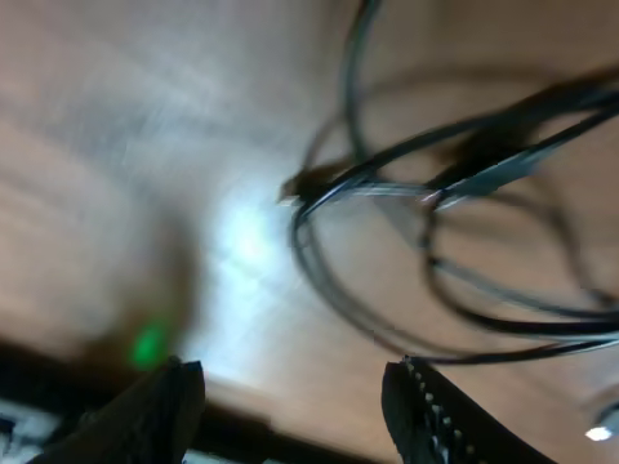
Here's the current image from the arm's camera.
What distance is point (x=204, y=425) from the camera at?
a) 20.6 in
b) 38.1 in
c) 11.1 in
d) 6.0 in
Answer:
c)
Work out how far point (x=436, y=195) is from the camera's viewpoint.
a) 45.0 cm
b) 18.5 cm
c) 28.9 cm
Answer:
b)
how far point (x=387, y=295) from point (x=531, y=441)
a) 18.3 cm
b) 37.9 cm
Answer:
a)
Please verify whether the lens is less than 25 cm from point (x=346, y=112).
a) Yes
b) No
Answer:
a)
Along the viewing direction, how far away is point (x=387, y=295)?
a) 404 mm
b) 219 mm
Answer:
b)
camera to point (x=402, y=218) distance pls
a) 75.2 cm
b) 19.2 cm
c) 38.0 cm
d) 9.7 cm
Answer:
b)
